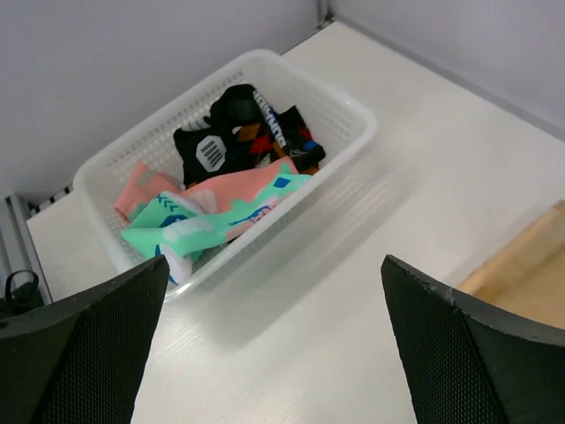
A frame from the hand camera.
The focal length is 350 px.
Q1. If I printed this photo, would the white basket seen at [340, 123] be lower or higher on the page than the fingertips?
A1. higher

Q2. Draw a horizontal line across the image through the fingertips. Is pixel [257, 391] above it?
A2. no

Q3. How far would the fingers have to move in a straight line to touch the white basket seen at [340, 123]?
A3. 36.3 cm

